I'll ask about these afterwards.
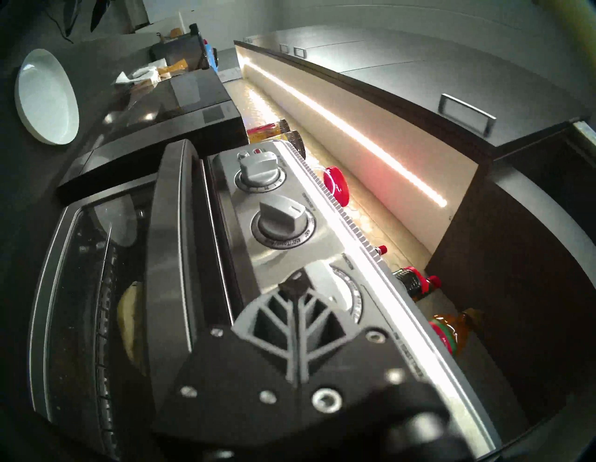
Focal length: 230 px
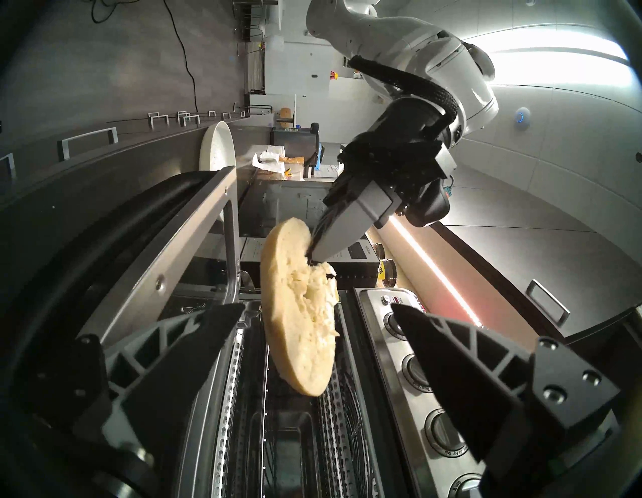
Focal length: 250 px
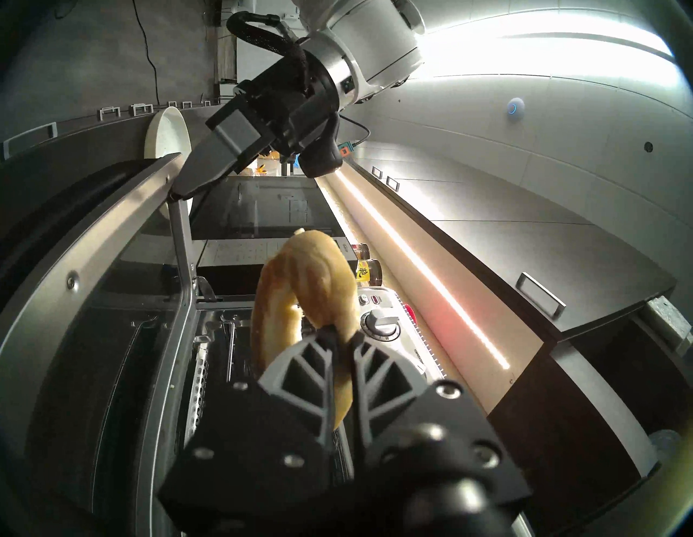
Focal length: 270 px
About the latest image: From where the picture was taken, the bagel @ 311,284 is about 12 centimeters away.
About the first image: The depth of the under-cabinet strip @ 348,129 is 68 centimeters.
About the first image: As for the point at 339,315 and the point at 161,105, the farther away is the point at 161,105.
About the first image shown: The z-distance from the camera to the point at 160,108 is 40 centimeters.
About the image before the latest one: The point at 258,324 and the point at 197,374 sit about 32 centimeters from each other.
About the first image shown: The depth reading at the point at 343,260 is 15 centimeters.
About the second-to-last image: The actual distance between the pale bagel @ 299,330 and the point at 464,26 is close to 381 centimeters.
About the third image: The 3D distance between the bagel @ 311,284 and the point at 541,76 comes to 264 centimeters.
